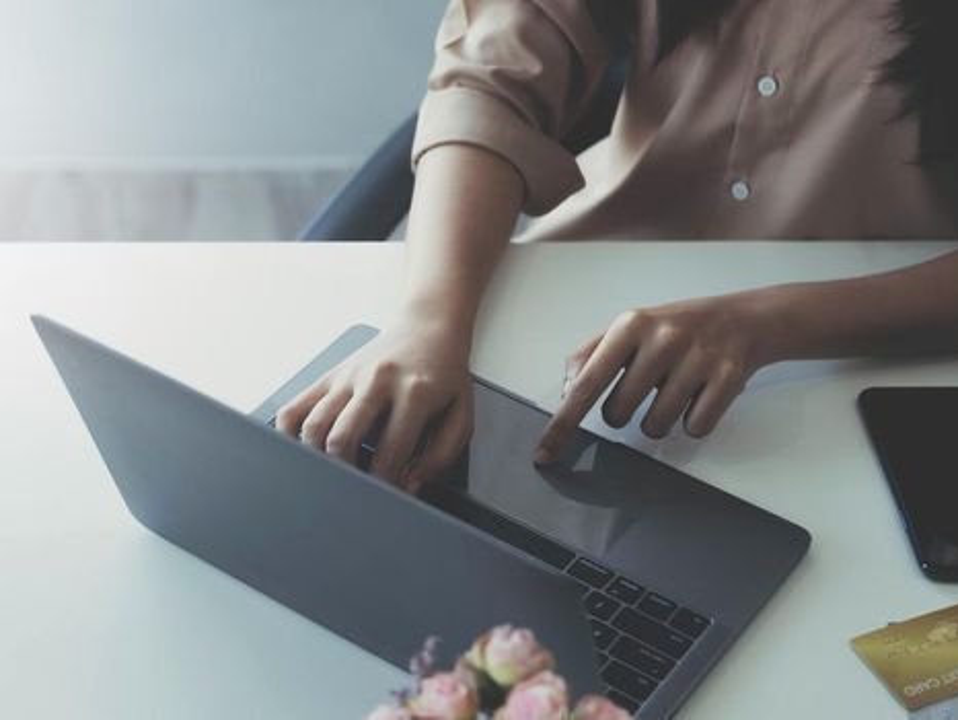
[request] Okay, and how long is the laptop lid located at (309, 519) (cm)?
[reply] approx. 29.0 centimetres
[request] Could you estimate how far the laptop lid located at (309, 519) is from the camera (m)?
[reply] approx. 1.088 metres
